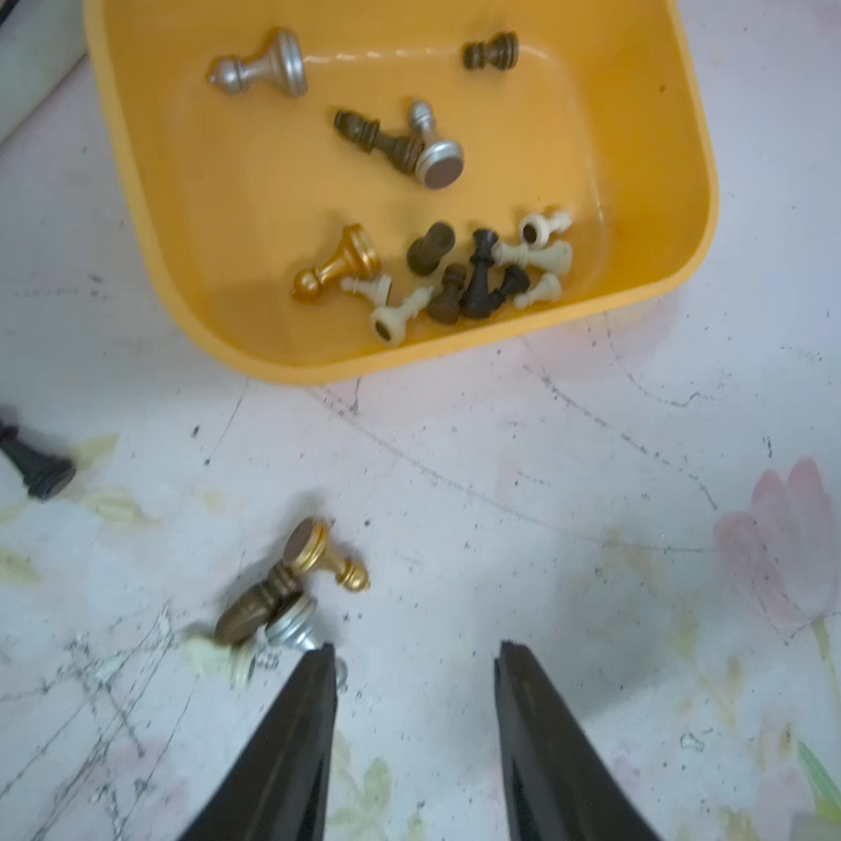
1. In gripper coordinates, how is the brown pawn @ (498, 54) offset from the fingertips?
Right by 0.043 metres, up by 0.133 metres, forward by 0.239 metres
